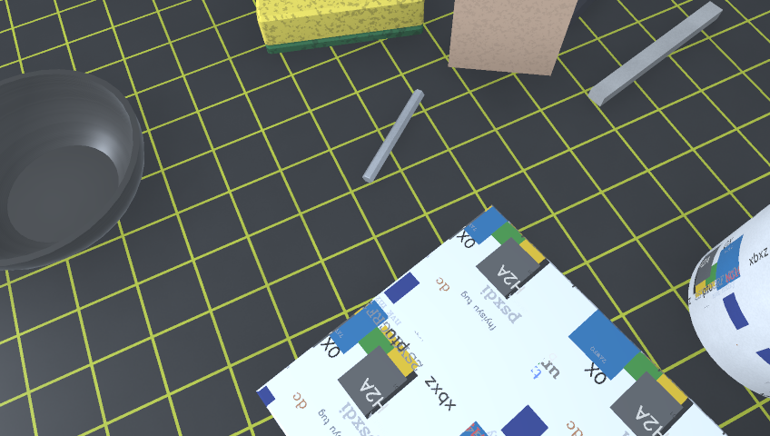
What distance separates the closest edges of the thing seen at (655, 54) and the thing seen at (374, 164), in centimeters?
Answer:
8.8 cm
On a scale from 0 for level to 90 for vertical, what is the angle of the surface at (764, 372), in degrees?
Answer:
90 degrees
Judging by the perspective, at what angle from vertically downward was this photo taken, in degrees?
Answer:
26 degrees
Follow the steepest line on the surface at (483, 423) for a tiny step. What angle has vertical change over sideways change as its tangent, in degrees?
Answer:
0 degrees
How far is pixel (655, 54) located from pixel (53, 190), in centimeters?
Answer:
32.4 cm
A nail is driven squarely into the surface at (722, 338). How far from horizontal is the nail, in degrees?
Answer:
1 degree
